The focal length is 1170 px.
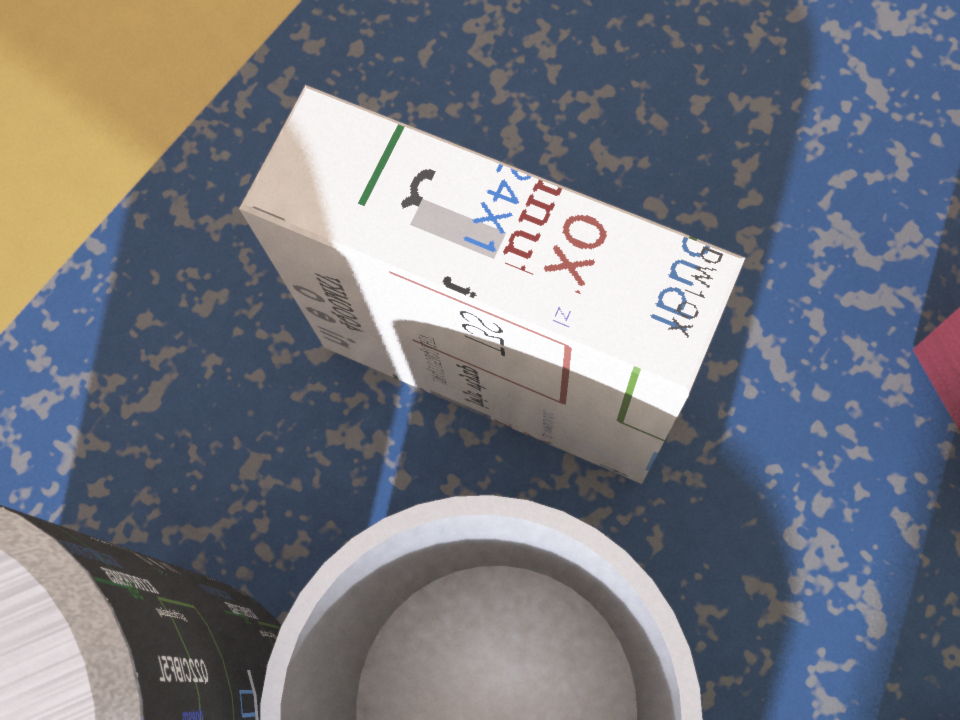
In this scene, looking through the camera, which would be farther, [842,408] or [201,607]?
[842,408]

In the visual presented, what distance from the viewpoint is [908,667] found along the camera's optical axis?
24.9 cm

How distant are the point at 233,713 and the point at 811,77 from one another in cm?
20.3

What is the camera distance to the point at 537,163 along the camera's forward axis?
0.933 ft

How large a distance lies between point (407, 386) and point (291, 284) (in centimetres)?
5.1

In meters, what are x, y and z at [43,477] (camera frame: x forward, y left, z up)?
(0.269, 0.100, -0.027)

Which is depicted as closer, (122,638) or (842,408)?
(122,638)

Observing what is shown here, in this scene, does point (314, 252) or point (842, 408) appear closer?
point (314, 252)

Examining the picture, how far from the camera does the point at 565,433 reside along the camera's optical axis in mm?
247

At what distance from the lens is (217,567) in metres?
0.261

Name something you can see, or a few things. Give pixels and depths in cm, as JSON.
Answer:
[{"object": "box", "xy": [488, 281], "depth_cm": 18.8}]

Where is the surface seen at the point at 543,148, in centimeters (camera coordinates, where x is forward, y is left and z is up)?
(28.6, -1.5, 5.2)

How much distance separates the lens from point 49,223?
1301 mm

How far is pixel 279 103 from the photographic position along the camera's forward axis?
0.292 meters

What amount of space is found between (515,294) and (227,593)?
0.087 metres

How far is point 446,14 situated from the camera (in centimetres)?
29.7

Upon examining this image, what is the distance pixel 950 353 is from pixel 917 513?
0.119ft

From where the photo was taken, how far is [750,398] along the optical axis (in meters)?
0.266
